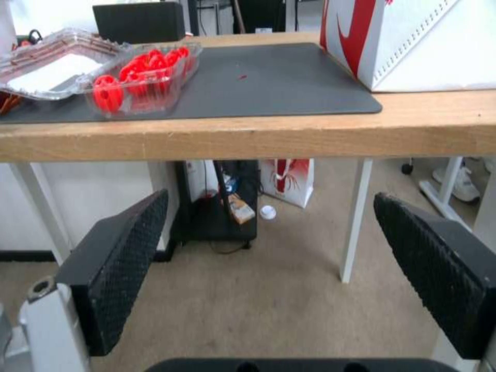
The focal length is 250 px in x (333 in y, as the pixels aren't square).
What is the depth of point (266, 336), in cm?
94.3
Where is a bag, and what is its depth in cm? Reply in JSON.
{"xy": [287, 179], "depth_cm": 147.4}
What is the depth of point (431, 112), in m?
0.231
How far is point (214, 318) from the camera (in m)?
0.995
